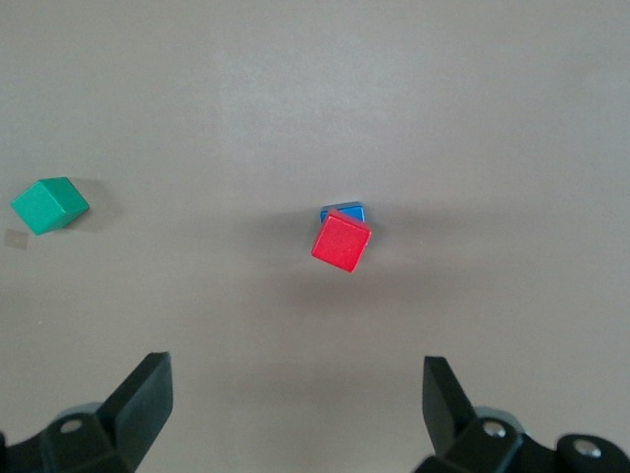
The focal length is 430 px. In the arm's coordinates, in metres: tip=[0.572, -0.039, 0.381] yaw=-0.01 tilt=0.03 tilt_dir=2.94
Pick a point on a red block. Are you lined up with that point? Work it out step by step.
Red block: at (342, 239)
Where the gripper would land: (323, 236)
Error right in the picture ≈ 0.020 m
Error up in the picture ≈ -0.005 m
Picture right, in the arm's axes = (cos(yaw), sin(yaw)) = (cos(-0.01), sin(-0.01)) = (1.000, -0.010)
Picture up, in the arm's axes = (-sin(yaw), cos(yaw)) = (0.010, 1.000)
Move = error right × picture right + error up × picture up = 0.020 × (1.000, -0.010) + (-0.005) × (0.010, 1.000) = (0.020, -0.005) m
Target = tip + move = (0.572, -0.039) + (0.020, -0.005) = (0.592, -0.044) m
Distance to move = √(0.020² + (-0.005)²) = 0.021 m
Lined up (within 0.02 m)? 0.021 ≥ 0.02, so no
